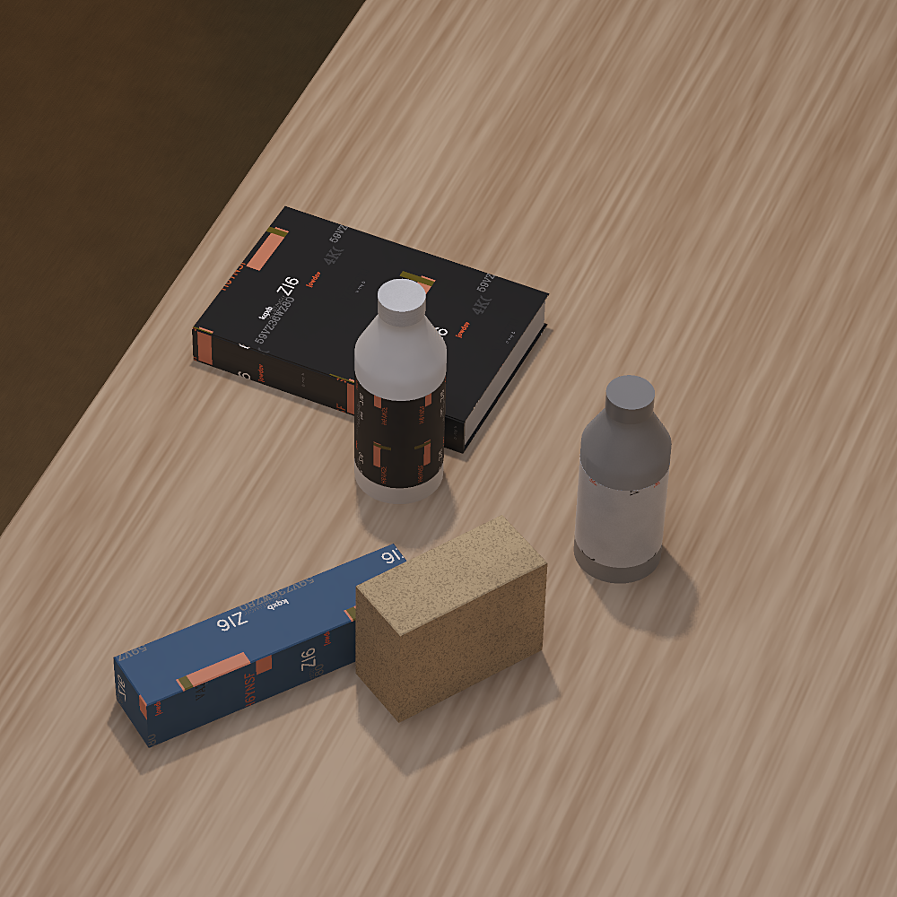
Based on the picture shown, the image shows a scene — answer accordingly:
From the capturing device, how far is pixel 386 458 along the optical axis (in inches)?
88.30

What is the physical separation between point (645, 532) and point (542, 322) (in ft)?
0.790

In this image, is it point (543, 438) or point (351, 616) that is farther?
point (543, 438)

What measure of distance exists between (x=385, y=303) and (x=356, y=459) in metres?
0.138

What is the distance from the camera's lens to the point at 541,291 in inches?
93.41

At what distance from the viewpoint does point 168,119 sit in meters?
3.717

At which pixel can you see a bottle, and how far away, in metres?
[622, 485], 2.163 metres

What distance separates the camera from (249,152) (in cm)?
368.3

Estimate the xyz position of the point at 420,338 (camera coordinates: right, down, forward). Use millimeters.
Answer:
(-18, -69, 2188)

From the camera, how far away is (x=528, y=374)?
2.358 metres

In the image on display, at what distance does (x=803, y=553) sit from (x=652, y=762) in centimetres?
20.3

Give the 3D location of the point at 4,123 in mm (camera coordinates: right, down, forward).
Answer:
(-470, -344, 3707)

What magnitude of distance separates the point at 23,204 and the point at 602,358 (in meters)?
1.373

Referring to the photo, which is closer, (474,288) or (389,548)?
(389,548)

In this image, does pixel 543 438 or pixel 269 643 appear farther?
pixel 543 438

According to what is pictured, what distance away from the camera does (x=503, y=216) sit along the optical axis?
8.102 feet

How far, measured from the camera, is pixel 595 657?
7.160ft

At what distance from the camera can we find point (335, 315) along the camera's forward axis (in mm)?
2352
